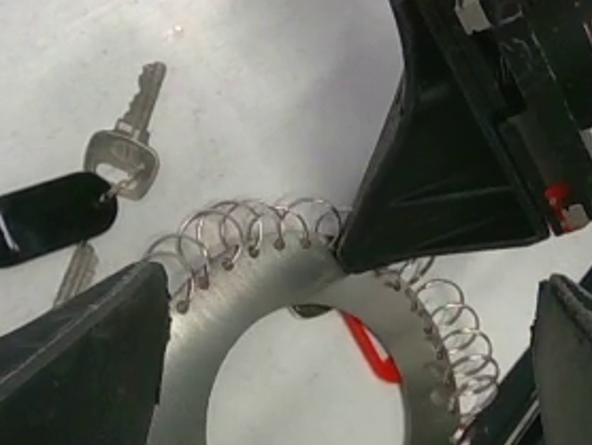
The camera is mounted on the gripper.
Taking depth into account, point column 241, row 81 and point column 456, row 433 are 0.161 m apart.
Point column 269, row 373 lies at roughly 0.302 m from the camera.
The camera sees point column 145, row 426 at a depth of 0.142 m.
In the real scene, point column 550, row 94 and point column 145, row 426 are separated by 0.148 m, point to point.
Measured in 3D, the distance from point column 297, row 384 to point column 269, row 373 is 0.012 m.
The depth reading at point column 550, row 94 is 0.230 m.
